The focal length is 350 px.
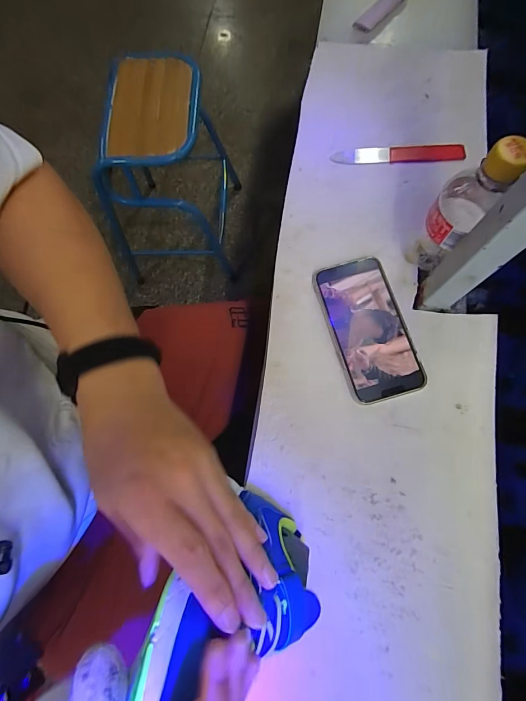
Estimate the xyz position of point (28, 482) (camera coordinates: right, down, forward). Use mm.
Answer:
(-213, 120, 322)

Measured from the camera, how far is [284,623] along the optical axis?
0.250m

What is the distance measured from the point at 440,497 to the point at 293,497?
0.488ft

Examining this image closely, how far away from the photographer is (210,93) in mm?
1423

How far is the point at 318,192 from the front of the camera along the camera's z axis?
0.452 meters

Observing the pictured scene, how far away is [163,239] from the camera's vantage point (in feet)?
4.160

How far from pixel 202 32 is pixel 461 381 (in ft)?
6.465

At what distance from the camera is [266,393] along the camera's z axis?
1.290 ft

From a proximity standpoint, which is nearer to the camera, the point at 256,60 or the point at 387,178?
the point at 387,178

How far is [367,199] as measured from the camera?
45.1 cm

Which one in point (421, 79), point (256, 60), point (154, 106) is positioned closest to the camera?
point (421, 79)

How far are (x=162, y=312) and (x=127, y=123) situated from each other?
66.2cm

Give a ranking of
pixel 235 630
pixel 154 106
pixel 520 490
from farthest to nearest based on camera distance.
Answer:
pixel 154 106
pixel 520 490
pixel 235 630

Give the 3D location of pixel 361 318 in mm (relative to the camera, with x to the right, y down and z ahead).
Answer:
(111, -35, 397)

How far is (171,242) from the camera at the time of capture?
1.269 meters

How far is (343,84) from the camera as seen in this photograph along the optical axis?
1.633ft

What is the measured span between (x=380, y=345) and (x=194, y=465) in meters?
0.246

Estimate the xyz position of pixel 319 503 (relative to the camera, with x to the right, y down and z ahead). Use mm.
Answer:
(57, 155, 361)

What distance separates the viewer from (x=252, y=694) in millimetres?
337

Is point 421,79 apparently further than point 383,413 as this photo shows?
Yes

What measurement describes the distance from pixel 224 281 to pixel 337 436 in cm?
93.8

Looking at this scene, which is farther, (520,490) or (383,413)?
(520,490)

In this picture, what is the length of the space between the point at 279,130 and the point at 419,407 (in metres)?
1.245
